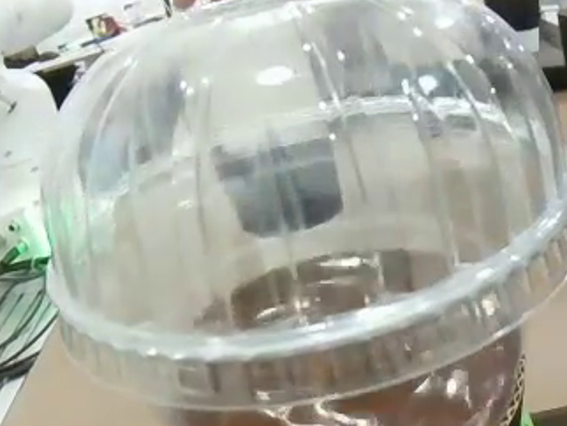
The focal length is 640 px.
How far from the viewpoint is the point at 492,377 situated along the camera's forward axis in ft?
0.292

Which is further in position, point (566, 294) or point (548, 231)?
point (566, 294)

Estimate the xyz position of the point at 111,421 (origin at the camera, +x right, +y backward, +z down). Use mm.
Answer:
(-89, -303, 102)

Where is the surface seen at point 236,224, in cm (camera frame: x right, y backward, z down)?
(-0.6, -8.1, 0.1)

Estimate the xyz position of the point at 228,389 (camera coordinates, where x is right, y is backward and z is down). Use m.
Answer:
(-0.007, -0.079, 0.022)

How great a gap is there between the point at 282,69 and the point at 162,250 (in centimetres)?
2.9

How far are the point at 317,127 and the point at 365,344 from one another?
2.8 cm

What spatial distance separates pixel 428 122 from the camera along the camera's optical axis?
82mm

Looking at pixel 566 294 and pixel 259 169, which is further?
pixel 566 294

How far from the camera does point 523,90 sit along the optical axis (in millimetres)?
88

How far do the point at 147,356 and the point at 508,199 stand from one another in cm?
5.2

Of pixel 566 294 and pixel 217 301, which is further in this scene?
pixel 566 294

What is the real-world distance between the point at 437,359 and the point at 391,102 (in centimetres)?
3.4

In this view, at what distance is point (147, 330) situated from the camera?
84 mm

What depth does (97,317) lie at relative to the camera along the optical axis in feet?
0.288

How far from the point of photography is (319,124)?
3.20 inches

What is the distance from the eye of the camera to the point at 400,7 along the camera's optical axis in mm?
90

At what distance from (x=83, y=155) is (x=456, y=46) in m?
0.056

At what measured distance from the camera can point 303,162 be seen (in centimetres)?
8.0

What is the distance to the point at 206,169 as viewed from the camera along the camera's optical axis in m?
0.083

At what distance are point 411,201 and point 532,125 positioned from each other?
23mm
